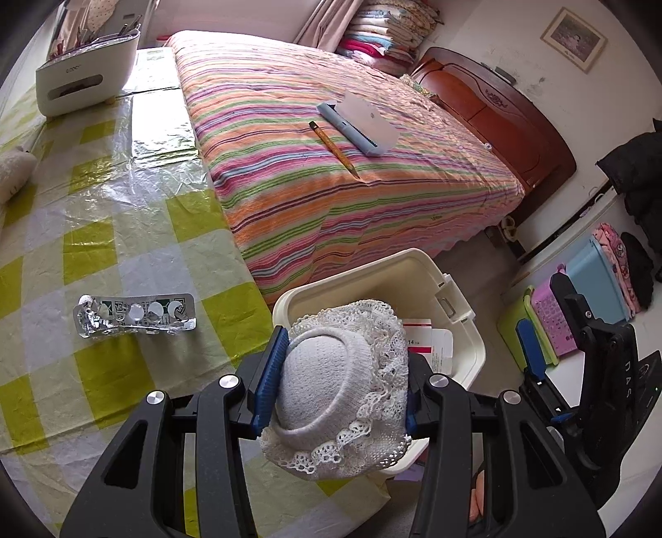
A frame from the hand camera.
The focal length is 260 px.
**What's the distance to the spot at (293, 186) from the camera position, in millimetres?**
Roughly 285 millimetres

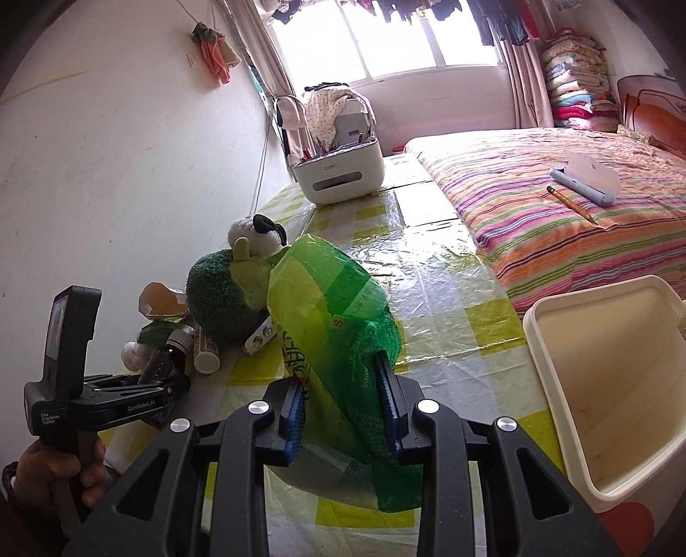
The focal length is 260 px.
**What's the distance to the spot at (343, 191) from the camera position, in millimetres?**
Roughly 557 millimetres

